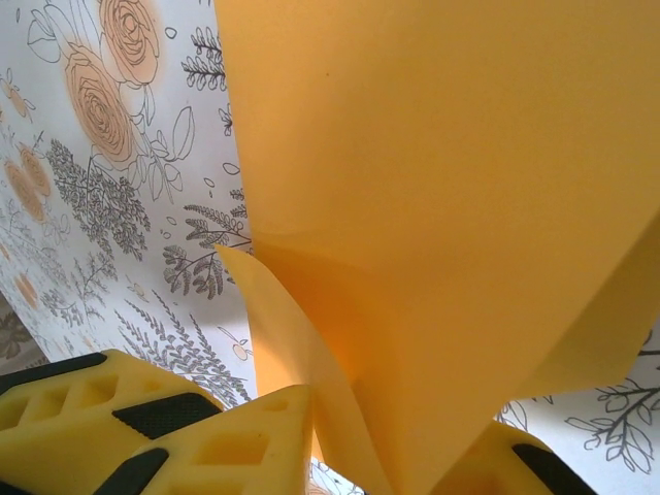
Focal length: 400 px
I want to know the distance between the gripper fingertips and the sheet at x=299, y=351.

18 mm

